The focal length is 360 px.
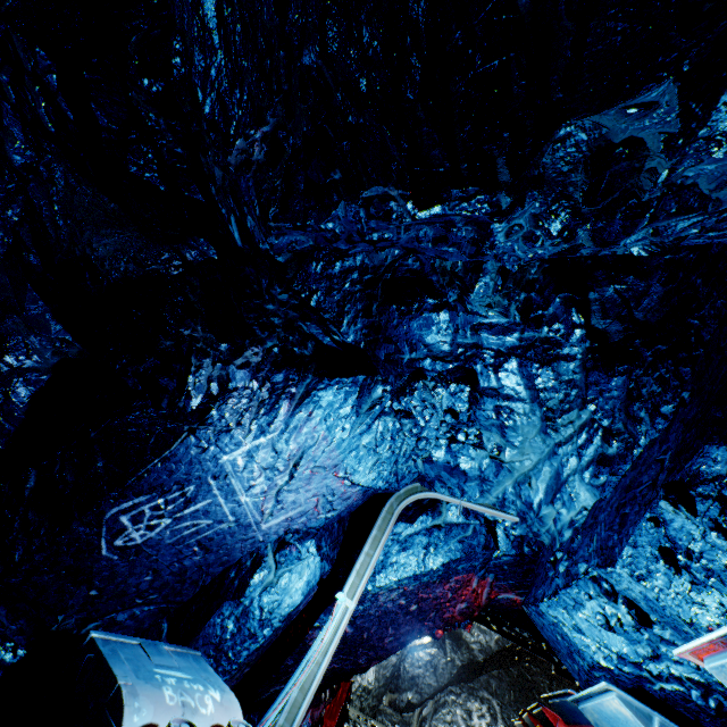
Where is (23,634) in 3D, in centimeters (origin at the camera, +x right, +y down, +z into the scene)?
(-290, 231, 310)

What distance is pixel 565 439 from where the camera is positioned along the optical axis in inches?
150

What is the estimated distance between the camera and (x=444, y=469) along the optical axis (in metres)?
4.91

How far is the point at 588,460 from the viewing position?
11.8 feet

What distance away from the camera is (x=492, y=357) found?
392cm

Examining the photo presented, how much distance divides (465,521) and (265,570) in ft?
8.95

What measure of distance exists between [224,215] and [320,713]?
7.29 meters

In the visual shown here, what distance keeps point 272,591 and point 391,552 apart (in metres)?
1.61

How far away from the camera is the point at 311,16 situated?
168 centimetres

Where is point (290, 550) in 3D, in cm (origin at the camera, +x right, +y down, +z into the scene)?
(-93, 237, 461)

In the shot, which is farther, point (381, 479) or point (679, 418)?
point (381, 479)

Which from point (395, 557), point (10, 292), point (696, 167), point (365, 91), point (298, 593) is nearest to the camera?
point (696, 167)

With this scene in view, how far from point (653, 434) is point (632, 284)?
1261 millimetres

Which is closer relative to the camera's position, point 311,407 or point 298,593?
point 311,407

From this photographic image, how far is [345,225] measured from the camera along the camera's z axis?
2.42 metres

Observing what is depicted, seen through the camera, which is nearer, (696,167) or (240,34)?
(696,167)

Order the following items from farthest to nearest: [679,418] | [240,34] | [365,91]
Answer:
[679,418]
[240,34]
[365,91]

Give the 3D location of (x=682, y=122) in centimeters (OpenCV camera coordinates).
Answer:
(94, -71, 107)

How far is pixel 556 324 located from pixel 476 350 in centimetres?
81

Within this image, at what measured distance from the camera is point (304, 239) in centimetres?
289

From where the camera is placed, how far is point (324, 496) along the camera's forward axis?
4820mm

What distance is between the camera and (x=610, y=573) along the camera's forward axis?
109 inches

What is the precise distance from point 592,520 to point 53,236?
5.56m
